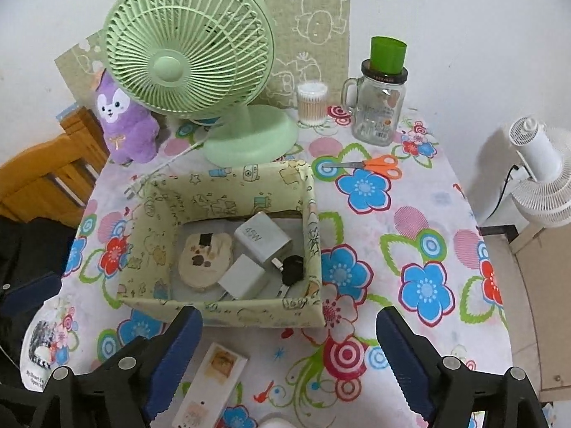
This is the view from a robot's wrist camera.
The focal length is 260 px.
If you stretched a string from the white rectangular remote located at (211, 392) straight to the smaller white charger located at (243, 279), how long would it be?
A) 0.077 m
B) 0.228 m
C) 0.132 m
C

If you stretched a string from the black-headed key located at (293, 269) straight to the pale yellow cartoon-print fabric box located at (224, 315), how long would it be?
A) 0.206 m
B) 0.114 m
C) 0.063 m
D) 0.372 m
B

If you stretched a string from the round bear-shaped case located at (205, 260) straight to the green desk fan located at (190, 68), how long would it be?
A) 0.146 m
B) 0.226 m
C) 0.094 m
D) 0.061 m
B

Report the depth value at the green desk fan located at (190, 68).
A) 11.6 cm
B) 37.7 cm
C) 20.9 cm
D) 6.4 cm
C

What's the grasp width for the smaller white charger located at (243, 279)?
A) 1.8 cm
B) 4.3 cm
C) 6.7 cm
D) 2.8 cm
B

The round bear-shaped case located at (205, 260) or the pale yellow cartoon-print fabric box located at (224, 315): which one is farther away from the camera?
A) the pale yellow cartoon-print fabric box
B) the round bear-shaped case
B

